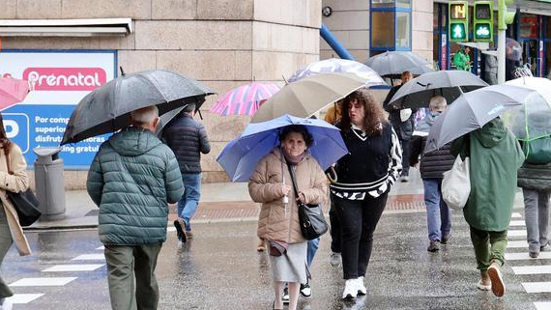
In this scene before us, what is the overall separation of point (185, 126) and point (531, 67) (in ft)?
110

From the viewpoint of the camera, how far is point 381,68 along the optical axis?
49.8 ft

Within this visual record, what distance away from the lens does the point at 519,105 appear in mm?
8965

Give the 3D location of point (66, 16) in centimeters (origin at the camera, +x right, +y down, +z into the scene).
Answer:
(-363, -240, 1855)

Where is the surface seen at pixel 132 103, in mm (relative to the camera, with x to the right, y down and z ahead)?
(-956, -344, 7170)

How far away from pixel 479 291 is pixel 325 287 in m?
1.40

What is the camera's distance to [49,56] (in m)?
18.5

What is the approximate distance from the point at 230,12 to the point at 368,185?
10.1 meters

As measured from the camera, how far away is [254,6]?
18424 millimetres

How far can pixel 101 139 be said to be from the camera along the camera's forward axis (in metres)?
18.5

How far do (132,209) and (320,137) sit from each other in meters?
1.71

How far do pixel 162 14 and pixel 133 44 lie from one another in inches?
28.5

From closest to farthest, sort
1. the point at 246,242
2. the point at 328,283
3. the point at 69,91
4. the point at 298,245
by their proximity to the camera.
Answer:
1. the point at 298,245
2. the point at 328,283
3. the point at 246,242
4. the point at 69,91

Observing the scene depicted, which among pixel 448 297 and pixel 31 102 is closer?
pixel 448 297

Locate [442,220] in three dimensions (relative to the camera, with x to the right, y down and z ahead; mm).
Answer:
(1879, 742, 11903)

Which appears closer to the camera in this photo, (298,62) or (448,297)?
(448,297)

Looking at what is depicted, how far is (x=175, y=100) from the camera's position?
24.7ft

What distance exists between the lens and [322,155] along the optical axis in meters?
8.42

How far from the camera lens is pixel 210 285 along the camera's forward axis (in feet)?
32.7

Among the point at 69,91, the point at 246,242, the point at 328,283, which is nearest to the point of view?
the point at 328,283

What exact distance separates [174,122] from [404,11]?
2027cm

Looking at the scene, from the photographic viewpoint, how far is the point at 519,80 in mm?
10266

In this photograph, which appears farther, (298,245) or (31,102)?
(31,102)
